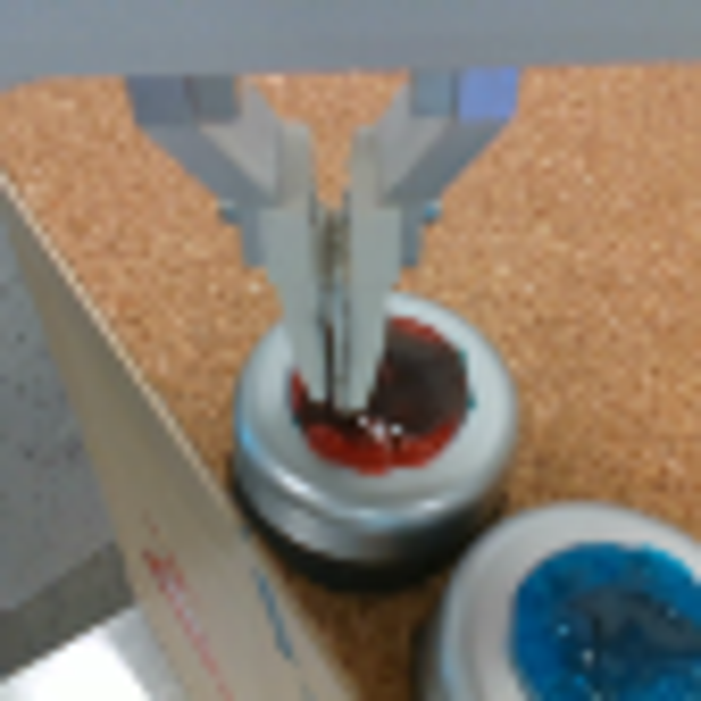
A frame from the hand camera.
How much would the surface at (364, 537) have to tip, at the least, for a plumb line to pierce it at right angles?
~77 degrees
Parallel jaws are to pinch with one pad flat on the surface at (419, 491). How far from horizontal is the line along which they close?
~63 degrees
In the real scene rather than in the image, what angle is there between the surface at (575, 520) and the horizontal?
~15 degrees
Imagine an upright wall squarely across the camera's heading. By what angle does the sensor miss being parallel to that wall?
~51 degrees
